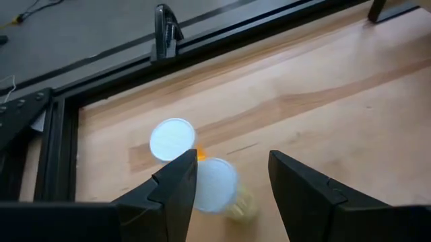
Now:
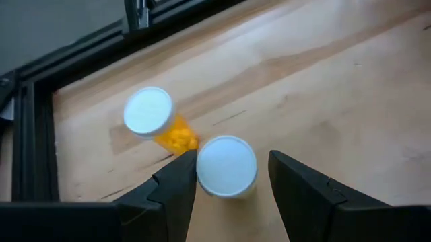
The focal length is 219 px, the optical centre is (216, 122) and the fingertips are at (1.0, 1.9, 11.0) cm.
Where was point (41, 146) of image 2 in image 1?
[64, 158]
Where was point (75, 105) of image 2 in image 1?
[99, 122]
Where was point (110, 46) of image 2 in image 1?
[138, 71]
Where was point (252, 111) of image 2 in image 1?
[266, 144]
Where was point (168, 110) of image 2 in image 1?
[191, 141]
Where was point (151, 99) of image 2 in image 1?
[175, 129]
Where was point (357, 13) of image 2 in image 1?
[370, 59]
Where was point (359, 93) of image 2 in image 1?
[369, 136]
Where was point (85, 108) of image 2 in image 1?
[107, 126]
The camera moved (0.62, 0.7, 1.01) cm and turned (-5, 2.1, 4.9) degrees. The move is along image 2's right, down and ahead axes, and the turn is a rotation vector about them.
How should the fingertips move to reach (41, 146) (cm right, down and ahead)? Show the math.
Match in image 1: (64, 158)
Lens distortion: small
Without the rotation = (64, 158) rotated by (5, -2.1, -4.9) degrees = (57, 153)
Shift in x = 57 - 41 = 16 px
Pixels from centre = 57 - 216 = -159 px
Depth = (focal length · move right - pixels from centre · move ahead) / shift = (219 · 0.62 - (-159) · 1.01) / 16 = (135.78 - (-160.59)) / 16 = 296.37 / 16 = 18.5 cm
Right of the camera ≈ -15.0 cm
Down from the camera ≈ 2.1 cm
Offset = (right, down, depth) - fingertips = (-15.0, 2.1, 18.5) - (1.0, 1.9, 11.0) = (-16.0, 0.2, 7.5) cm
Between the fingers? no
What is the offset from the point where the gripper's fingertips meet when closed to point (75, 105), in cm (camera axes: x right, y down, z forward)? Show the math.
Match in image 1: (99, 122)
Lens distortion: small
Without the rotation = (99, 122) rotated by (5, -2.1, -4.9) degrees = (88, 113)
Shift in x = 88 - 75 = 13 px
Pixels from centre = 88 - 216 = -128 px
Depth = (focal length · move right - pixels from centre · move ahead) / shift = (219 · 0.62 - (-128) · 1.01) / 13 = (135.78 - (-129.28)) / 13 = 265.06 / 13 = 20.4 cm
Right of the camera ≈ -13.3 cm
Down from the camera ≈ -1.7 cm
Offset = (right, down, depth) - fingertips = (-13.3, -1.7, 20.4) - (1.0, 1.9, 11.0) = (-14.3, -3.6, 9.4) cm
Between the fingers? no
